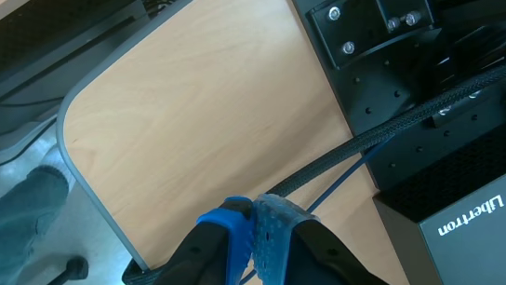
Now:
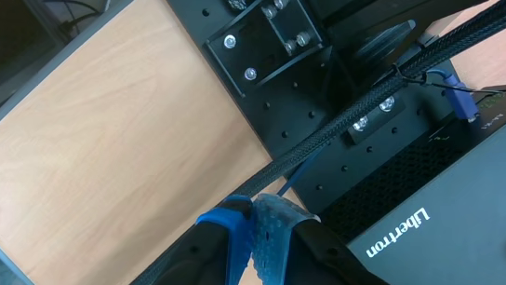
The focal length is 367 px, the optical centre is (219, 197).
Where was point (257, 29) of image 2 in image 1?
[361, 3]
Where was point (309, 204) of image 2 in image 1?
[378, 180]
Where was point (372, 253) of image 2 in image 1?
[443, 232]
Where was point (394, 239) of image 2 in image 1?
[467, 221]
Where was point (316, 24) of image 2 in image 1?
[431, 5]
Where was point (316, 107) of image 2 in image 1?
[403, 87]
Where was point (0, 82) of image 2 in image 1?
[82, 29]
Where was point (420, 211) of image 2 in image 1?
[496, 198]
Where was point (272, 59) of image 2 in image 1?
[370, 35]
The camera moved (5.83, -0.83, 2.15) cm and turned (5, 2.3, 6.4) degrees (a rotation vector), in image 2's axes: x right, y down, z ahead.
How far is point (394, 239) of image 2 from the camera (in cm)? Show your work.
In image 1: (467, 221)
Lens distortion: small
Without the rotation = (467, 221) rotated by (-5, -2.3, -6.4) degrees = (450, 226)
Shift in x = 450 - 394 = 56 px
Pixels from centre = 450 - 219 = 231 px
Depth = (focal length * move right - pixels from centre * move ahead) / shift = (367 * 5.83 - 231 * 2.15) / 56 = (2139.61 - 496.65) / 56 = 1642.96 / 56 = 29.3 cm
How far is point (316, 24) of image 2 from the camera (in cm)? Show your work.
In image 1: (431, 5)
Lens distortion: small
Without the rotation = (431, 5) rotated by (-5, -2.3, -6.4) degrees = (384, 28)
Shift in x = 384 - 316 = 68 px
Pixels from centre = 384 - 219 = 165 px
Depth = (focal length * move right - pixels from centre * move ahead) / shift = (367 * 5.83 - 165 * 2.15) / 68 = (2139.61 - 354.75) / 68 = 1784.86 / 68 = 26.2 cm
